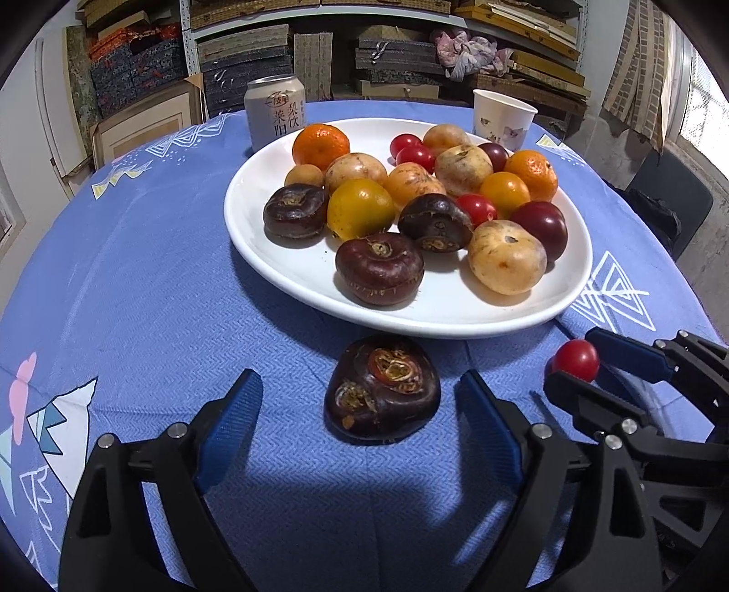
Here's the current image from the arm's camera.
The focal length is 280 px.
[request] Find the real distance, not the image one, between the spot at pixel <154, 436> and the tomato near <577, 359>. Use cm.
[reply] 21.0 cm
[request] From the camera's point of view, is the drink can near <274, 111> or the spot at pixel <539, 401> farther away?
[reply] The drink can near <274, 111>
[request] please estimate depth for the tomato near <577, 359>
Use cm.
[reply] 10.3 cm
